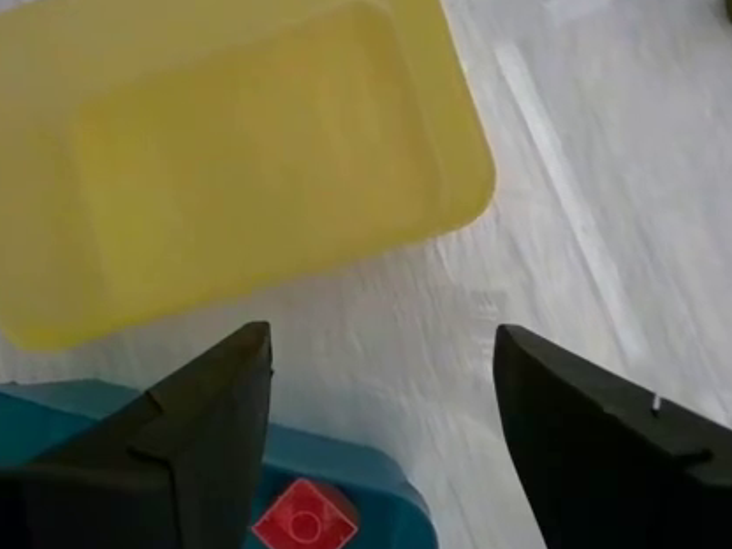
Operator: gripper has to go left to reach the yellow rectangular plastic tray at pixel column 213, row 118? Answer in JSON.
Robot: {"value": true}
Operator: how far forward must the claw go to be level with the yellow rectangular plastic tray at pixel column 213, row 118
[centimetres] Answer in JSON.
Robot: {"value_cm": 18.2}
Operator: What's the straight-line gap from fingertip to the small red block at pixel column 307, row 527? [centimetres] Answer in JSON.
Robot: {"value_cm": 15.1}
